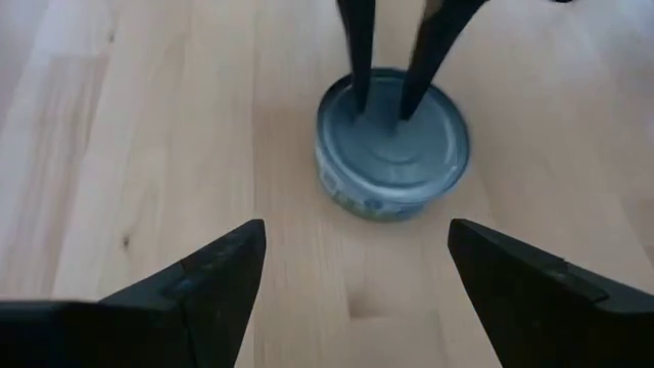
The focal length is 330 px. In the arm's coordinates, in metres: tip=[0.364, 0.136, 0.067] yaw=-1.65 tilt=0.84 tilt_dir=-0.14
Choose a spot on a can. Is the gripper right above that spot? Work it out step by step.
Can: pixel (391, 143)
Going straight down, the gripper lands at: (335, 284)
Gap right in the image ≈ 0.027 m
Gap up in the image ≈ 0.066 m
Image right, in the arm's axes = (cos(yaw), sin(yaw)) = (cos(-1.65), sin(-1.65)) = (-0.079, -0.997)
Image up, in the arm's axes = (-sin(yaw), cos(yaw)) = (0.997, -0.079)
Move = gap right × image right + gap up × image up = 0.027 × (-0.079, -0.997) + 0.066 × (0.997, -0.079) = (0.064, -0.032) m
New position = tip + move = (0.364, 0.136) + (0.064, -0.032) = (0.428, 0.104) m
Distance to move = √(0.064² + (-0.032)²) = 0.072 m
Lined up (within 0.02 m)? 0.072 ≥ 0.02, so no
